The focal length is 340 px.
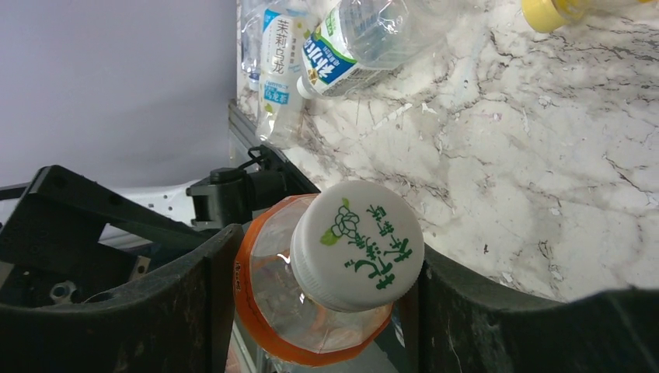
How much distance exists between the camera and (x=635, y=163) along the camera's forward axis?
185 millimetres

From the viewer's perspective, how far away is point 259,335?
0.352ft

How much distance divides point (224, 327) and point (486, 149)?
226 millimetres

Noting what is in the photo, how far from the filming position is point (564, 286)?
229 millimetres

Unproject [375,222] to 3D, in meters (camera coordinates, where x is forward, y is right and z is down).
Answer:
(0.090, 0.012, 0.009)

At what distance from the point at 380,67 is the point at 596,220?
0.191 metres

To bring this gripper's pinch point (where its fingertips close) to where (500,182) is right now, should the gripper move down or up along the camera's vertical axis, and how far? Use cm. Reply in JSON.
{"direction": "up", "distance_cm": 2.3}

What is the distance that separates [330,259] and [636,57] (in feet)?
0.673

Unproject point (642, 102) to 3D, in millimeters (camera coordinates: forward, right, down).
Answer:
(178, 166, -46)

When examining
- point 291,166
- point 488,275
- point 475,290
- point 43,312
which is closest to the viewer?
point 43,312

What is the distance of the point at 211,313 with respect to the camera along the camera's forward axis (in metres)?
0.102

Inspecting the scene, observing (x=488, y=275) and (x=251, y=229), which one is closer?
(x=251, y=229)

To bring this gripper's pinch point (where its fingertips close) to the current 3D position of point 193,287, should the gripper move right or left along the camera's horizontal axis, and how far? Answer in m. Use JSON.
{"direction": "left", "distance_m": 0.030}

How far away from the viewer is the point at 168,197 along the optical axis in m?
0.483

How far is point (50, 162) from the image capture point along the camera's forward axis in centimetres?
62.2

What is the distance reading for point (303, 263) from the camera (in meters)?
0.086

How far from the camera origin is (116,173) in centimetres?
69.7

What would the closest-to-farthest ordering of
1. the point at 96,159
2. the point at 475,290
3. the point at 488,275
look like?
the point at 475,290
the point at 488,275
the point at 96,159

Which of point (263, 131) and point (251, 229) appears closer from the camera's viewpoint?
point (251, 229)

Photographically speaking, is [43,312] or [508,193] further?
[508,193]

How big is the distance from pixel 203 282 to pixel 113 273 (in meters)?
0.197

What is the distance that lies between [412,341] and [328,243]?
0.165 ft

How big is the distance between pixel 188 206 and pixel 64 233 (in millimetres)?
269

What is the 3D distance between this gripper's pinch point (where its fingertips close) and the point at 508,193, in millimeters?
172

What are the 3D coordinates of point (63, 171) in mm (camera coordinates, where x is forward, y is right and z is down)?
(212, -171, -11)

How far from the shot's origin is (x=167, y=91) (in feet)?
2.189

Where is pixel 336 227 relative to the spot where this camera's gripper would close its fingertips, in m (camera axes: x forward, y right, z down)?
(-0.061, 0.008, -0.008)
